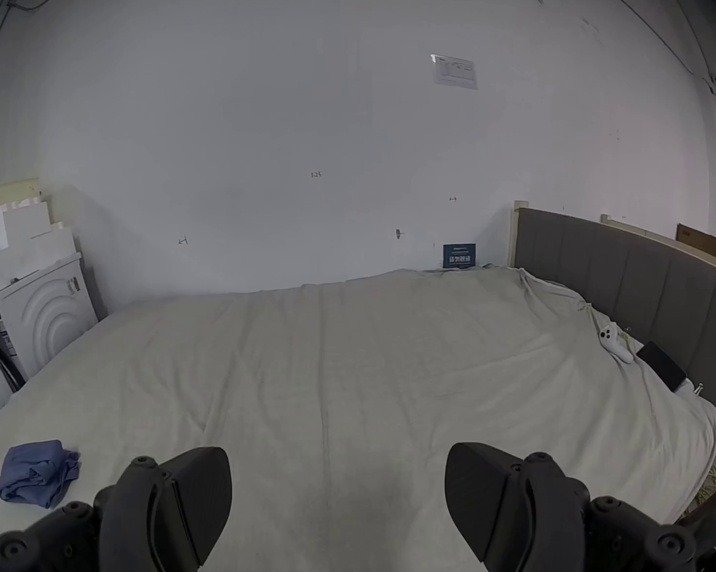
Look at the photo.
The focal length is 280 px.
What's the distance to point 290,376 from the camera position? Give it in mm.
557

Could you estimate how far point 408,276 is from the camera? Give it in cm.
116.6

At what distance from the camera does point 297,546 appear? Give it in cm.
22.9

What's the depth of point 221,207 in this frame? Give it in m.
1.100

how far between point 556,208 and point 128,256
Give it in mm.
2264

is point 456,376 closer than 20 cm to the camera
No.

